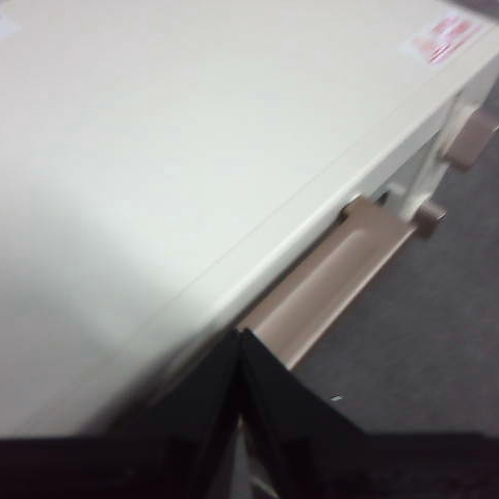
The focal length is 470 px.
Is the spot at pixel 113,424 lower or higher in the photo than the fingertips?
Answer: lower
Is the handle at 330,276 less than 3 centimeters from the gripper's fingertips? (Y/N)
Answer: N
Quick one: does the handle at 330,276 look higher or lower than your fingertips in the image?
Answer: higher
